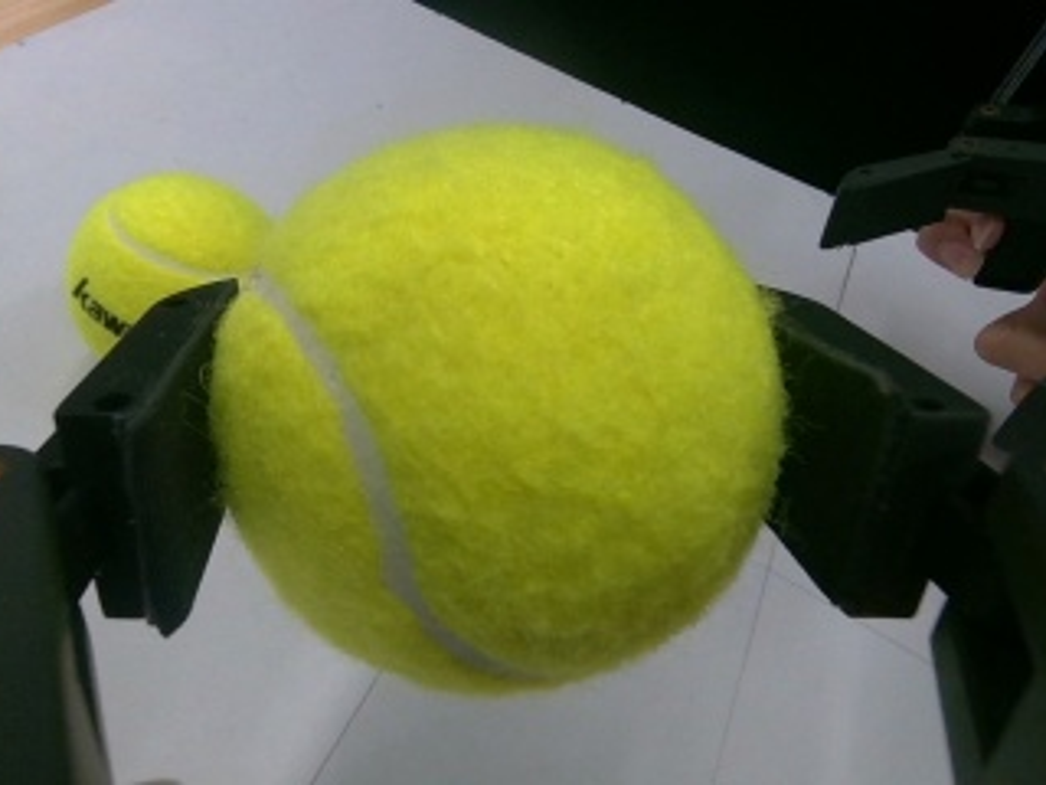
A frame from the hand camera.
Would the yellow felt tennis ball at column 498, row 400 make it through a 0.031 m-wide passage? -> No.
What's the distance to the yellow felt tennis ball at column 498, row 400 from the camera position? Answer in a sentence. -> In this image, the depth of the yellow felt tennis ball at column 498, row 400 is roughly 0.072 m.
